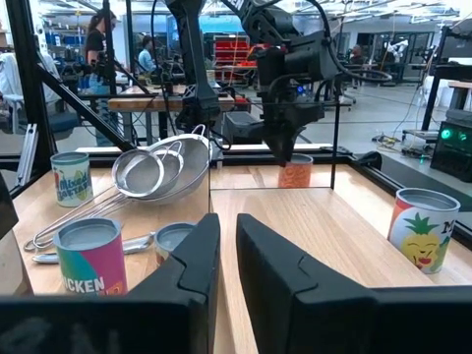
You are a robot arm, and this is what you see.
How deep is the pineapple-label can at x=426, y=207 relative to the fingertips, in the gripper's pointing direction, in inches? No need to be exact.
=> roughly 9 inches
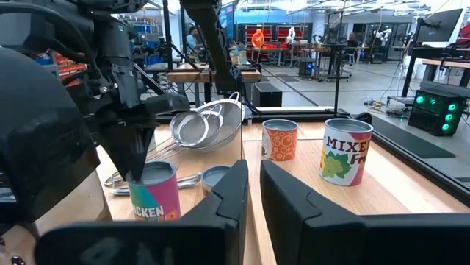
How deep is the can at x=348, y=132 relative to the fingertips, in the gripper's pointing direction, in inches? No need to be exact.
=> roughly 8 inches
